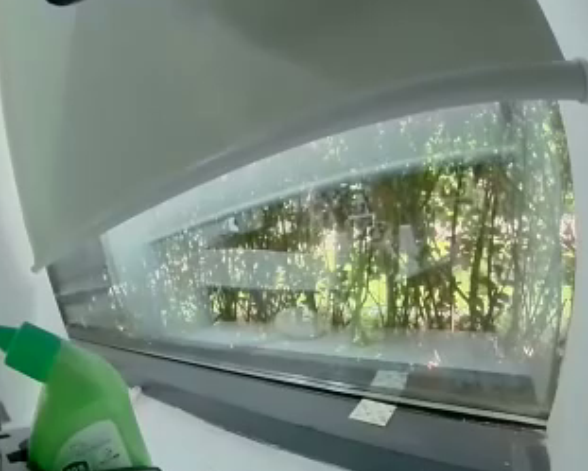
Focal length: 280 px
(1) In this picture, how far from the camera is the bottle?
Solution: 0.104m
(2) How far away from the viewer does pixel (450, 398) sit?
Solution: 0.281m
